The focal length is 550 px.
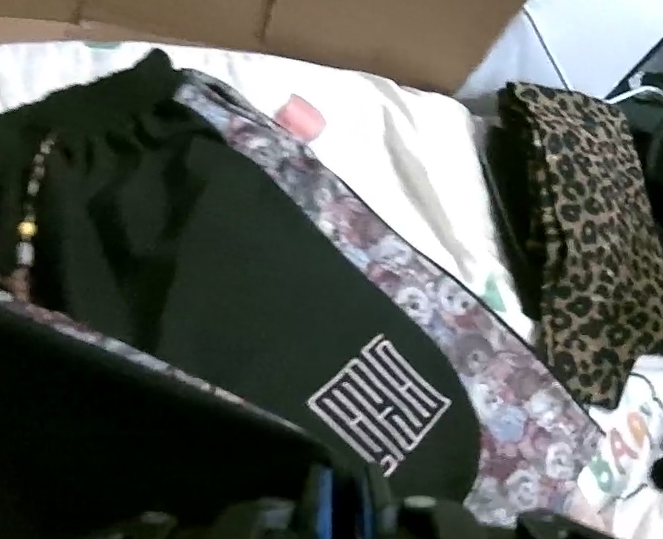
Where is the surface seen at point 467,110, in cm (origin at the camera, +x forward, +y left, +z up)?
(60.7, -15.7, 19.0)

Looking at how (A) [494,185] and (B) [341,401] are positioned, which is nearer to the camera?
(B) [341,401]

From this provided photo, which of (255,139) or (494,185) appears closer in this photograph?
(255,139)

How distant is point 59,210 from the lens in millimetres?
348

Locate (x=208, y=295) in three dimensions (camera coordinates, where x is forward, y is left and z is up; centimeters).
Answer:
(37.0, 8.5, -1.7)

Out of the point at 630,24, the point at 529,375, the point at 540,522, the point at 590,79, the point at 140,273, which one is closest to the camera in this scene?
the point at 540,522

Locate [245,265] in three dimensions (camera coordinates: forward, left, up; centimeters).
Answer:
(39.5, 6.3, 0.3)

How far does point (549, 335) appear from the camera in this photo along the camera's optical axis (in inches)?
18.14

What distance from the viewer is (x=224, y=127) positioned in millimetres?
440

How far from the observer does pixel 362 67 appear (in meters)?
0.59

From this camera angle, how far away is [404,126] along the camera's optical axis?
534mm

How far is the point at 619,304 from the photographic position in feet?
1.59

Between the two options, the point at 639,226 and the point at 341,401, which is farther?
the point at 639,226

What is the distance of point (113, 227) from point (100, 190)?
0.03 metres

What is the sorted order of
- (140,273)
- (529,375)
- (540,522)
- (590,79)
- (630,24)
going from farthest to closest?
1. (590,79)
2. (630,24)
3. (529,375)
4. (140,273)
5. (540,522)

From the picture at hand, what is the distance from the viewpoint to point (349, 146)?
0.52 m

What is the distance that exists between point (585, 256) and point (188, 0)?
478 mm

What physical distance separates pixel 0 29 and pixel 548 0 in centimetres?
60.4

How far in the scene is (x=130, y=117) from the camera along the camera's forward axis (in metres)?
0.41

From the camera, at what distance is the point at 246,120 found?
1.488 ft

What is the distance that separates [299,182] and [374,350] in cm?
15.5

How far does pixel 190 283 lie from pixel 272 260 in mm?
68

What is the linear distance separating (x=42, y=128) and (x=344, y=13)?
1.064 feet
